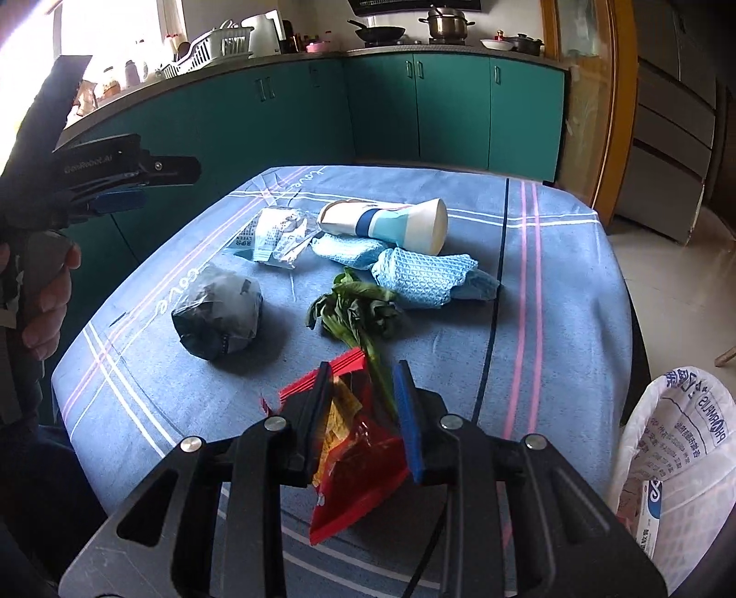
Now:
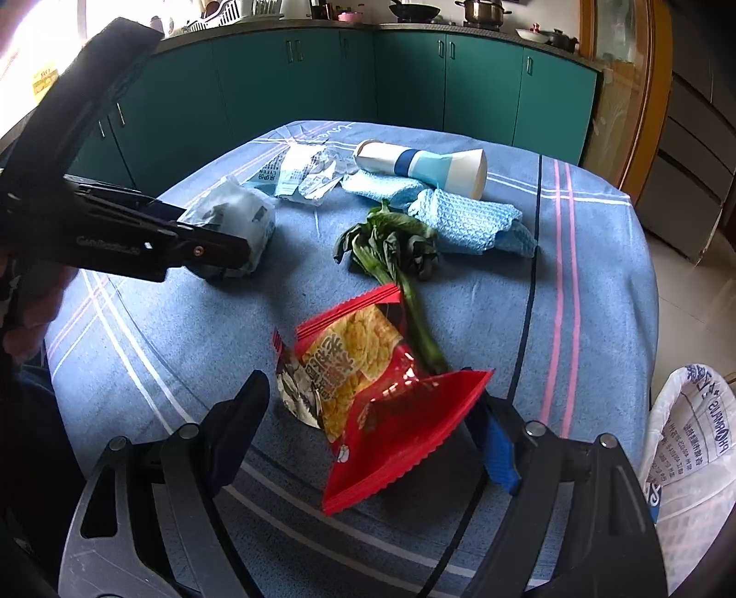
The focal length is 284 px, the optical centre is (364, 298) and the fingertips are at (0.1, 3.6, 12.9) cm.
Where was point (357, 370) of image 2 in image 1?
[330, 430]
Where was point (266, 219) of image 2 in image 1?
[252, 290]
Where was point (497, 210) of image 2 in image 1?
[451, 265]
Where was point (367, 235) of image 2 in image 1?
[333, 304]
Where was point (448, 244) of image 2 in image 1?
[408, 302]
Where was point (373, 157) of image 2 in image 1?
[336, 222]
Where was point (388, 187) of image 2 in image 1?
[351, 250]
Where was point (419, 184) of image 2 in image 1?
[379, 244]
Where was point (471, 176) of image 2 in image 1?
[428, 231]
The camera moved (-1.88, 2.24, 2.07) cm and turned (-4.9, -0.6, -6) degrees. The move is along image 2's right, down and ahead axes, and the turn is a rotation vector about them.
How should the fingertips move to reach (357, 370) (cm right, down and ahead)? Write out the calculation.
Same point in image 1: (330, 430)
Lens distortion: too large to triangulate
Depth by eye ≈ 10.9 cm
Right of the camera = (x - centre x) * depth / focal length = (357 - 364) * 10.9 / 284 = -0.3 cm
Down from the camera = (y - centre y) * depth / focal length = (370 - 298) * 10.9 / 284 = 2.8 cm
Offset = (right, down, depth) - fingertips = (-0.3, 2.8, 10.9) - (0.1, 3.6, 12.9) = (-0.4, -0.8, -2.0) cm
Between the fingers? maybe
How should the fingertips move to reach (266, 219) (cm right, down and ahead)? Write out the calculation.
Same point in image 1: (252, 290)
Lens distortion: too large to triangulate
Depth by eye ≈ 16.8 cm
Right of the camera ≈ -6.2 cm
Down from the camera ≈ -5.0 cm
Offset = (right, down, depth) - fingertips = (-6.2, -5.0, 16.8) - (0.1, 3.6, 12.9) = (-6.3, -8.6, 3.9) cm
Between the fingers? no
